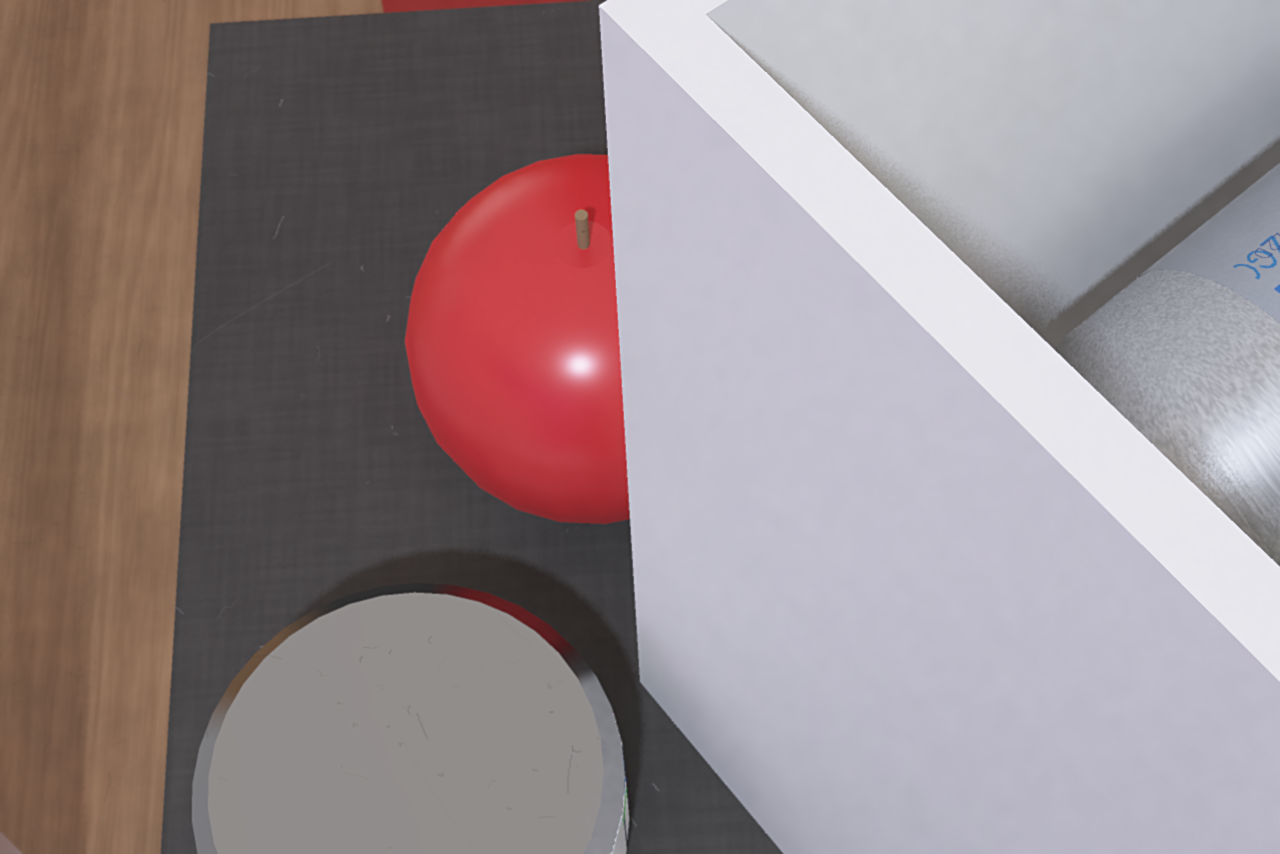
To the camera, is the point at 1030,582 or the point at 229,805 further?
the point at 229,805

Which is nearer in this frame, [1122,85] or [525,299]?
[1122,85]

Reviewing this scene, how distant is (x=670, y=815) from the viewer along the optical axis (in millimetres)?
417

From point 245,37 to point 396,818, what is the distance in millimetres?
232

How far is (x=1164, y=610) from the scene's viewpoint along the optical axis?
207 millimetres

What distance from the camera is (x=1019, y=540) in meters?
0.23

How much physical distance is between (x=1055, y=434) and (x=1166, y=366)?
14.2 cm

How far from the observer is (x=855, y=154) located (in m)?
0.29

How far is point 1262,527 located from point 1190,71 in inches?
3.25

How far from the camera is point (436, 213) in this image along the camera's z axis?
19.38 inches

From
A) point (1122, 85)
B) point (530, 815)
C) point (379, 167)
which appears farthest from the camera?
point (379, 167)

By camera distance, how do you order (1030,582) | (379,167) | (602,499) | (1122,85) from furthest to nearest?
(379,167)
(602,499)
(1122,85)
(1030,582)

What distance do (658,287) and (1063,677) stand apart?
0.262 ft

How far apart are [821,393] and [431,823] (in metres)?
0.17

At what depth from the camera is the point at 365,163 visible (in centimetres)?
50.0

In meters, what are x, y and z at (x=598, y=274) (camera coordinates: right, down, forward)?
(-0.008, -0.030, 0.395)

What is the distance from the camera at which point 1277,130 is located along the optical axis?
411 millimetres

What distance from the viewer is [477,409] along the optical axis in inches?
15.81

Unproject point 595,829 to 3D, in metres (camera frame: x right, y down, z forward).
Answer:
(-0.009, 0.077, 0.380)

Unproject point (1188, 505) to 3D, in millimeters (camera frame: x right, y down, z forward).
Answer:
(57, 8, 205)

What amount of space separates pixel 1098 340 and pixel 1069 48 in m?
0.06

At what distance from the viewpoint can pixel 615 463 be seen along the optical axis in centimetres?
40.1

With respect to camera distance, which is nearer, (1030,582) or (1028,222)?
(1030,582)
